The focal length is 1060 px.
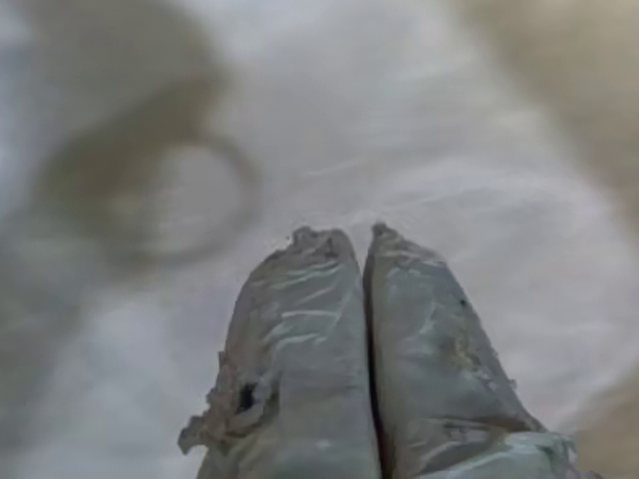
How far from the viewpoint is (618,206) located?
0.725 metres

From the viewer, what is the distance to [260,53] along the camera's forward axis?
649mm

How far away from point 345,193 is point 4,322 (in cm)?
23.7

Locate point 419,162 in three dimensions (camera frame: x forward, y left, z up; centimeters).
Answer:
(69.2, -6.3, 4.9)

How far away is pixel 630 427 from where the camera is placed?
2.472 feet

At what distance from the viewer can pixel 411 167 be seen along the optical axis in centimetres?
69.2

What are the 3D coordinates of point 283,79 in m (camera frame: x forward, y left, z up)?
(0.657, 0.023, 0.097)

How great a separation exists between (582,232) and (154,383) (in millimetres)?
307

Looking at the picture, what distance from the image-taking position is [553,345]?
750 millimetres

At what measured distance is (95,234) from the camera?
0.667m

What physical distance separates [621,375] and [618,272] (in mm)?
80

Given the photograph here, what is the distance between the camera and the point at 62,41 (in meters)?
0.627

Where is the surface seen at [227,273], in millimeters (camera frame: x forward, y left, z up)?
(695, 61, -23)

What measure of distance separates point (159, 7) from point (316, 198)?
0.503ft

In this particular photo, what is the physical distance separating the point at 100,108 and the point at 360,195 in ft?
0.571

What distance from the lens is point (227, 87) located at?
0.652 meters

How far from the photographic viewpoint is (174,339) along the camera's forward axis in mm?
696
